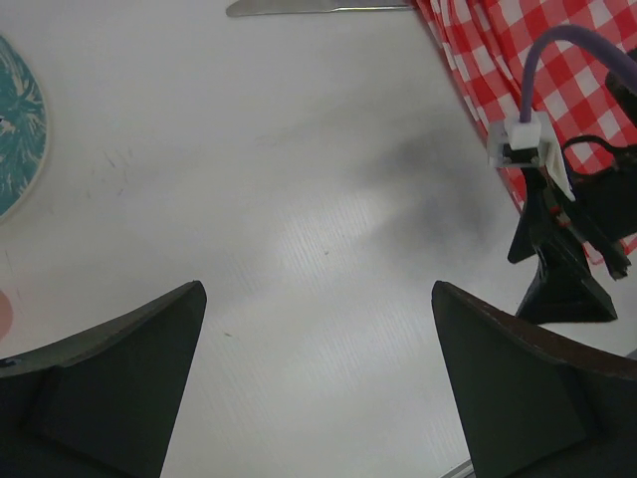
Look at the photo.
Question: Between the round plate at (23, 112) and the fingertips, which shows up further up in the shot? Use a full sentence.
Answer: The round plate at (23, 112) is further up in the shot.

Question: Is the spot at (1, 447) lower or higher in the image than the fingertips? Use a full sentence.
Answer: In the image, the spot at (1, 447) appears lower than the fingertips.

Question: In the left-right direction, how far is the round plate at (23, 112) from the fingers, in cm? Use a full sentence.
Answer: The lateral move that lines the hand up with the round plate at (23, 112) is 25.0 cm left.

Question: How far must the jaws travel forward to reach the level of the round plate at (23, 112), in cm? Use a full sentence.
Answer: Moving straight along its axis, the tool tip reaches the level of the round plate at (23, 112) after 23.6 cm.

